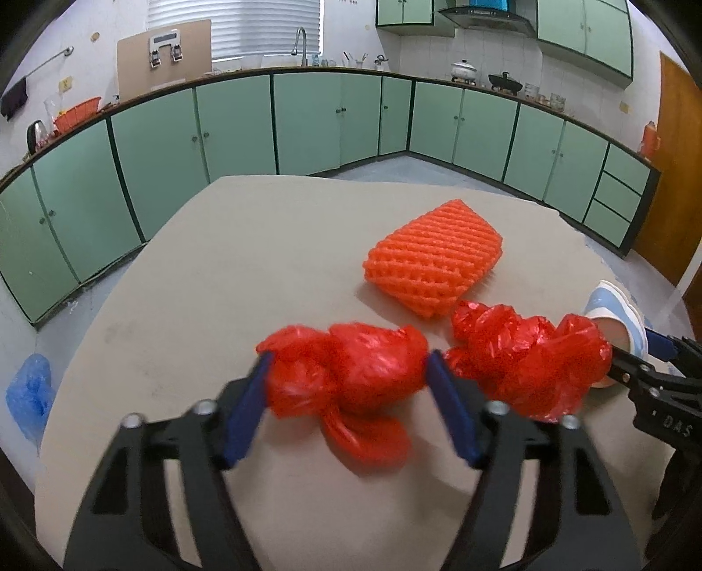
Looking at this photo, is pixel column 446, row 511 or pixel column 384, row 171 farther from where the picture was taken? Reply in plain English. Pixel column 384, row 171 is farther.
Pixel column 338, row 384 and pixel column 525, row 176: distance (centimeters)? Reply in plain English. Best guess: 221 cm.
Is the gap between the camera and pixel column 248, row 383 smaller than 20 cm? yes
